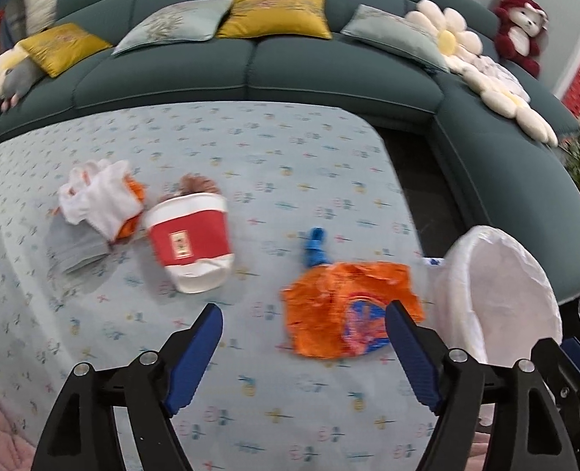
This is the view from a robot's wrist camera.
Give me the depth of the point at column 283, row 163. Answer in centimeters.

roughly 33.9 cm

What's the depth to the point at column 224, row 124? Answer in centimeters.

roughly 38.0 cm

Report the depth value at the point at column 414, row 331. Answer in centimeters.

roughly 8.5 cm

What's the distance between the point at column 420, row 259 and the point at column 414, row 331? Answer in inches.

roughly 8.7 in

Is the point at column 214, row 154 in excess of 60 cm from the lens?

no

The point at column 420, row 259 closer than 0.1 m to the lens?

no

